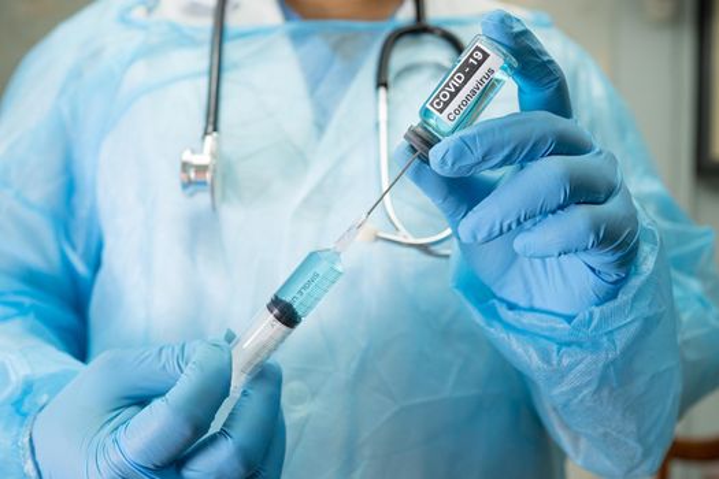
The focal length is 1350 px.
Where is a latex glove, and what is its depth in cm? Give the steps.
Position in the image: (537, 201)
Opposite edges: (485, 18), (573, 314)
Apparent size = sqrt((573 - 485)^2 + (314 - 18)^2) = 309 px
Actual size: about 11.4 cm
Depth = focal length * actual size / apparent size = 1350 * 11.4 / 309 = 49.8 cm
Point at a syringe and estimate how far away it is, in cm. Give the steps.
Position in the image: (293, 301)
Opposite edges: (230, 394), (417, 153)
Apparent size = sqrt((417 - 230)^2 + (394 - 153)^2) = 305 px
Actual size: about 11.7 cm
Depth = focal length * actual size / apparent size = 1350 * 11.7 / 305 = 51.8 cm
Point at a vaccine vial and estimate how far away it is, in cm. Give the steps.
Position in the image: (462, 93)
Opposite edges: (414, 148), (501, 47)
Apparent size = sqrt((501 - 414)^2 + (148 - 47)^2) = 133 px
Actual size: about 4.9 cm
Depth = focal length * actual size / apparent size = 1350 * 4.9 / 133 = 49.7 cm
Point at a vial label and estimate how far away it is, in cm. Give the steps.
Position in the image: (464, 84)
Opposite edges: (440, 115), (492, 52)
Apparent size = sqrt((492 - 440)^2 + (115 - 52)^2) = 82 px
Actual size: about 3.0 cm
Depth = focal length * actual size / apparent size = 1350 * 3.0 / 82 = 49.4 cm
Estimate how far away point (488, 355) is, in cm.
60.1
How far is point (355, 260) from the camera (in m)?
0.588
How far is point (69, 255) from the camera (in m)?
0.619
